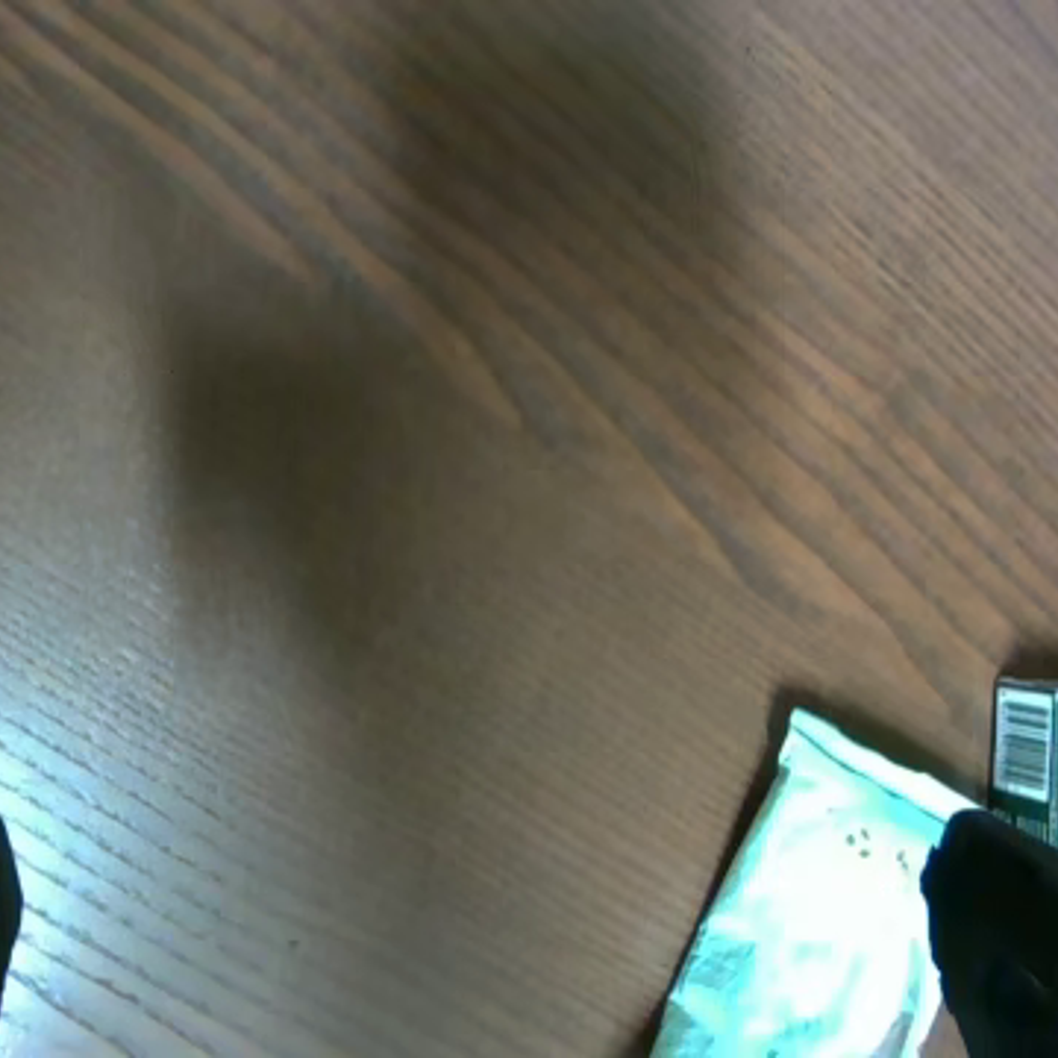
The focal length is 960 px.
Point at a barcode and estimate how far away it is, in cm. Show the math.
Location: (1021, 762)
Endpoints: (1020, 793), (1026, 691)
Apparent size = √((1026 - 1020)² + (793 - 691)²) = 102 px
Physical size ≈ 3.0 cm
Depth = focal length × physical size / apparent size = 960 × 3.0 / 102 = 28.2 cm
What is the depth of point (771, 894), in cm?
24.8
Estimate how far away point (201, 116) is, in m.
0.225
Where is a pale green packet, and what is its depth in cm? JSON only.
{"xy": [803, 980], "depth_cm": 24.0}
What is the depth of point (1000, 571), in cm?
29.0
